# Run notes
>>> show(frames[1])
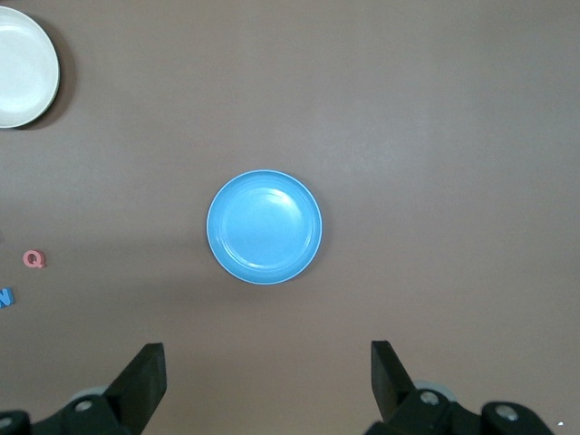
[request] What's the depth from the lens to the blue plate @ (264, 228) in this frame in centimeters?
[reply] About 61.8cm.
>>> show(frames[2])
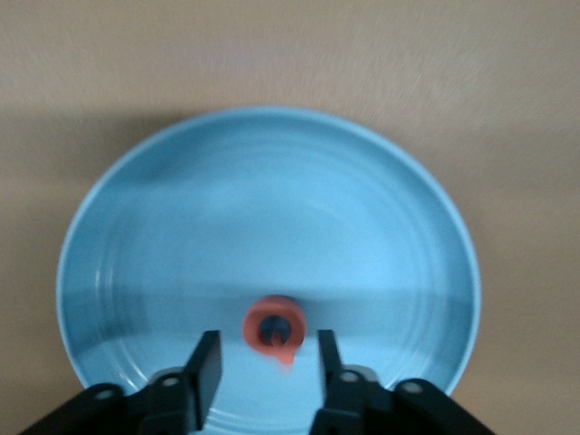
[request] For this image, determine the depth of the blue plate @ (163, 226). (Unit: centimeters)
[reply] About 17.0cm.
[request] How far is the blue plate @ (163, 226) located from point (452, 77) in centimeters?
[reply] About 15.2cm.
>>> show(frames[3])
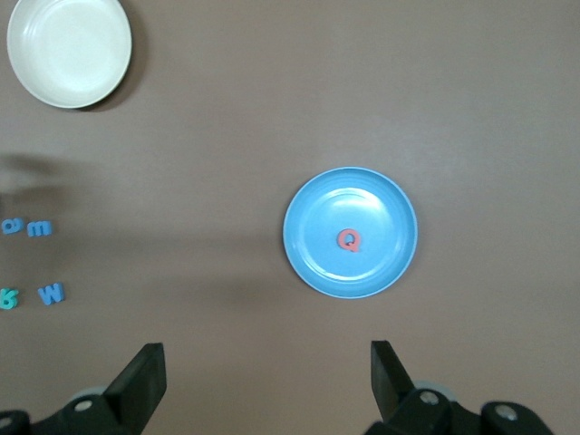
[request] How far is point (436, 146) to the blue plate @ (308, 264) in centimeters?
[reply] About 26.4cm.
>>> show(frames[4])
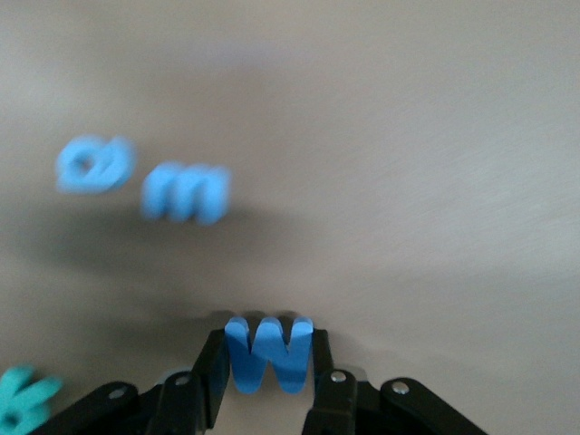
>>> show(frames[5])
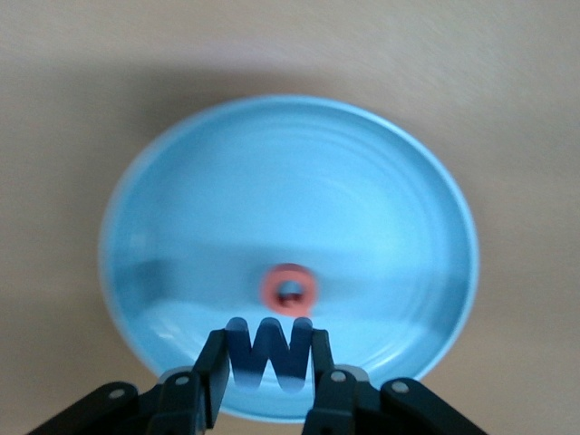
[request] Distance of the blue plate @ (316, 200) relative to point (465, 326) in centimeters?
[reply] About 13.0cm.
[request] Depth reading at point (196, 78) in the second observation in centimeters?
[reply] About 16.0cm.
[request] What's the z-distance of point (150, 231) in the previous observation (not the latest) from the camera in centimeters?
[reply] About 17.4cm.
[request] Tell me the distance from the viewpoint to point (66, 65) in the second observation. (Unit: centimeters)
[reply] About 15.8cm.
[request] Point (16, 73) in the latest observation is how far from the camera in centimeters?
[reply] About 17.7cm.
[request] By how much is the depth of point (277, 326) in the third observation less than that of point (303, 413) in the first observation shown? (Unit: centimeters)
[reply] 9.0cm.
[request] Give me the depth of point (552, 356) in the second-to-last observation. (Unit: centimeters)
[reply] About 16.1cm.
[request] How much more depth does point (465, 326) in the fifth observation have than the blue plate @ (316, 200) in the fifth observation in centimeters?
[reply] About 3.3cm.
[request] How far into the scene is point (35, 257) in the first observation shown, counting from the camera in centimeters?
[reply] About 63.7cm.
